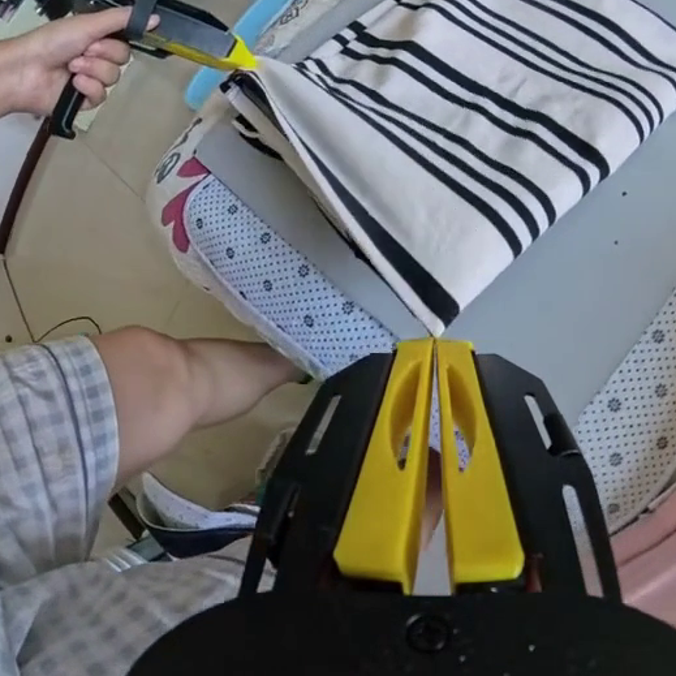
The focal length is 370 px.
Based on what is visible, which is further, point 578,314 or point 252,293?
point 252,293

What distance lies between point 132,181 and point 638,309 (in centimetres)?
208.9

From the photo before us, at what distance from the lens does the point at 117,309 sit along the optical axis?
5.453 feet

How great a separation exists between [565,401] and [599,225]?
185mm

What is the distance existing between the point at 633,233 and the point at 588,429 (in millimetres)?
209

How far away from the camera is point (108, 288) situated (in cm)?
169.8

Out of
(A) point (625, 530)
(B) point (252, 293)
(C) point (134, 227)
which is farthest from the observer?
(C) point (134, 227)

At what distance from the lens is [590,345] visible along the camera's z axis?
298mm

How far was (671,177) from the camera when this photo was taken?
0.851ft

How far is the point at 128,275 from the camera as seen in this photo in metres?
1.634

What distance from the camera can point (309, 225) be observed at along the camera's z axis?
41.9 centimetres

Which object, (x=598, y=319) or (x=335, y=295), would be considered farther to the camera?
(x=335, y=295)

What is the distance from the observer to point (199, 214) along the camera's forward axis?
0.474m

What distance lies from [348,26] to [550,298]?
46.5cm

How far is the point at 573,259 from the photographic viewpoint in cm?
30.4

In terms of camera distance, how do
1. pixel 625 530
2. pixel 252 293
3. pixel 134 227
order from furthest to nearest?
pixel 134 227, pixel 252 293, pixel 625 530

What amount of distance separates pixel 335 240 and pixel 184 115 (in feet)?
5.499

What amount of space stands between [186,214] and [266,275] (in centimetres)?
16.1

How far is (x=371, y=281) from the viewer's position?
39.0cm

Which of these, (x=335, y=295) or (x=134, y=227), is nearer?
(x=335, y=295)

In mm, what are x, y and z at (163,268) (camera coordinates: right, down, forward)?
(-767, -293, 1533)

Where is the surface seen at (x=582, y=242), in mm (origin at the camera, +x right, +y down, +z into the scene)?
(237, -99, 301)

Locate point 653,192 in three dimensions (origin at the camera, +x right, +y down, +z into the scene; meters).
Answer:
(0.317, -0.162, 0.269)
